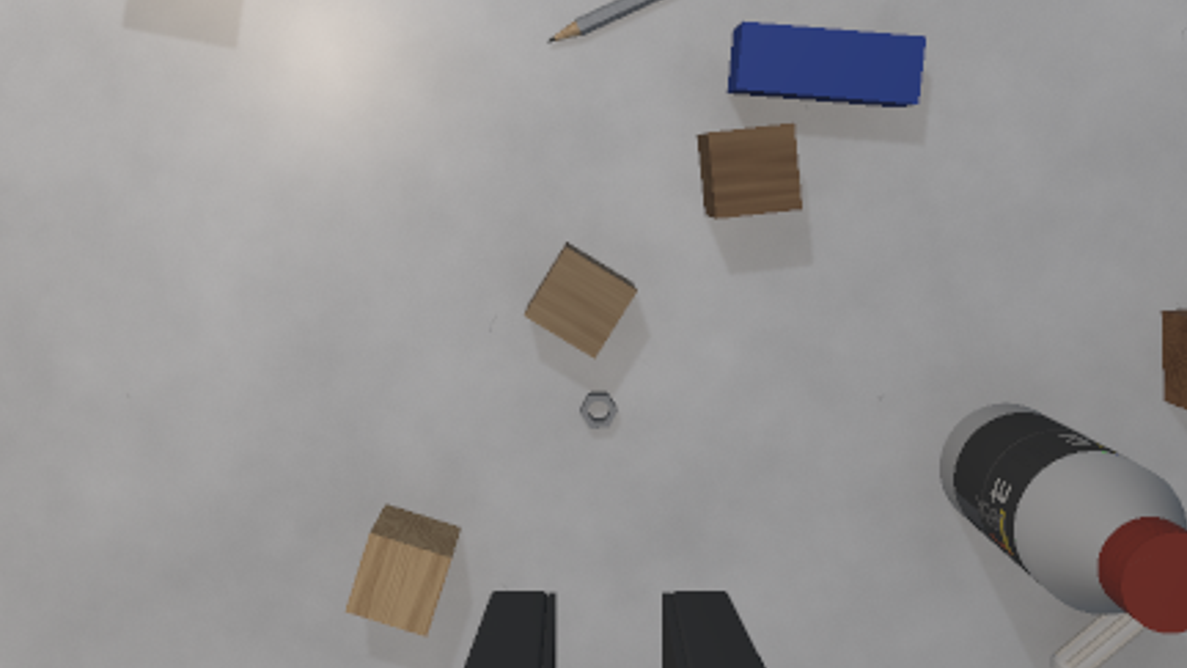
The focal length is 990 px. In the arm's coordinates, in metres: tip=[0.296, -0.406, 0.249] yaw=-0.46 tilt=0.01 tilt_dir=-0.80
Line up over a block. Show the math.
Block: pixel (581, 301)
Where the gripper would land: (583, 327)
Offset right in the picture ~ 0.000 m
Offset up in the picture ~ 0.010 m
Picture right, in the arm's axes = (cos(yaw), sin(yaw)) = (cos(-0.46), sin(-0.46)) = (0.896, -0.444)
Picture up, in the arm's axes = (-sin(yaw), cos(yaw)) = (0.444, 0.896)
Move = offset right * picture right + offset up * picture up = 0.000 * (0.896, -0.444) + 0.010 * (0.444, 0.896) = (0.004, 0.009) m
Target = tip + move = (0.296, -0.406) + (0.004, 0.009) = (0.300, -0.397) m
Distance to move = sqrt(0.004**2 + 0.009**2) = 0.010 m
Lined up before the move (within 0.02 m)? 0.010 < 0.02, so yes
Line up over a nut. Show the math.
Nut: pixel (597, 421)
Where the gripper would land: (583, 327)
Offset right in the picture ~ 0.006 m
Offset up in the picture ~ -0.041 m
Picture right, in the arm's axes = (cos(yaw), sin(yaw)) = (cos(-0.46), sin(-0.46)) = (0.896, -0.444)
Picture up, in the arm's axes = (-sin(yaw), cos(yaw)) = (0.444, 0.896)
Move = offset right * picture right + offset up * picture up = 0.006 * (0.896, -0.444) + (-0.041) * (0.444, 0.896) = (-0.013, -0.039) m
Target = tip + move = (0.296, -0.406) + (-0.013, -0.039) = (0.283, -0.445) m
Distance to move = sqrt((-0.013)**2 + (-0.039)**2) = 0.041 m
Lined up before the move (within 0.02 m)? 0.041 >= 0.02, so no
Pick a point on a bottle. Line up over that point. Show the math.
Bottle: pixel (1081, 518)
Where the gripper would land: (583, 327)
Offset right in the picture ~ 0.152 m
Offset up in the picture ~ -0.048 m
Picture right, in the arm's axes = (cos(yaw), sin(yaw)) = (cos(-0.46), sin(-0.46)) = (0.896, -0.444)
Picture up, in the arm's axes = (-sin(yaw), cos(yaw)) = (0.444, 0.896)
Move = offset right * picture right + offset up * picture up = 0.152 * (0.896, -0.444) + (-0.048) * (0.444, 0.896) = (0.115, -0.110) m
Target = tip + move = (0.296, -0.406) + (0.115, -0.110) = (0.411, -0.516) m
Distance to move = sqrt(0.115**2 + (-0.110)**2) = 0.159 m
Lined up before the move (within 0.02 m)? 0.159 >= 0.02, so no
